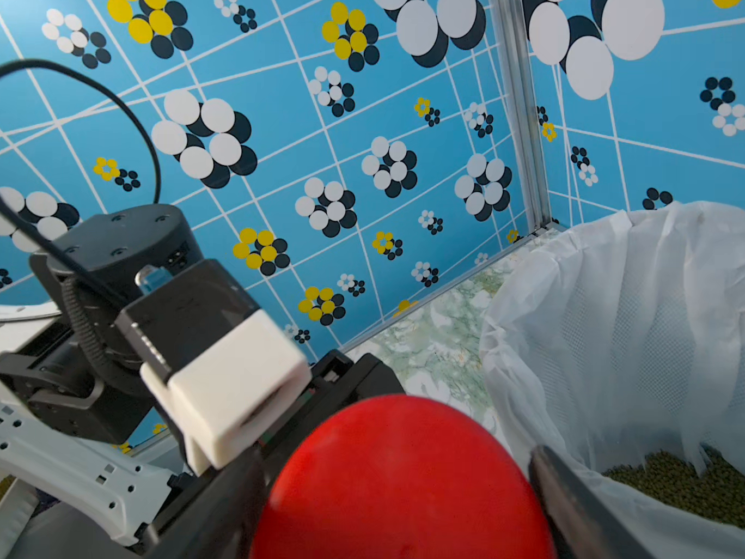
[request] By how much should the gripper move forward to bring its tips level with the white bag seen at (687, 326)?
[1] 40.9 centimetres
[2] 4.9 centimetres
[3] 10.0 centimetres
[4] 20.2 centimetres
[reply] [4] 20.2 centimetres
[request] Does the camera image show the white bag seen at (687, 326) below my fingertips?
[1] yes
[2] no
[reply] [2] no
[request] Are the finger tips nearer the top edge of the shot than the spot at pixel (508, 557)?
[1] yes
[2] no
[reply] [1] yes
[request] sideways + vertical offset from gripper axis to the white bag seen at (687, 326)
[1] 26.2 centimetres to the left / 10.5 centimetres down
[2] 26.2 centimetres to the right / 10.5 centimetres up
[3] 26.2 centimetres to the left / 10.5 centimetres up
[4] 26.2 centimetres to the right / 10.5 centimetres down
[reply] [4] 26.2 centimetres to the right / 10.5 centimetres down
